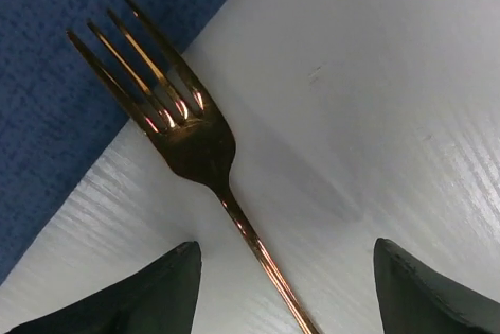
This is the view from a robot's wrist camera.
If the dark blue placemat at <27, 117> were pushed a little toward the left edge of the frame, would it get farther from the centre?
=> Yes.
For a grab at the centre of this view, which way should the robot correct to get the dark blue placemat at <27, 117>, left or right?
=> Left.
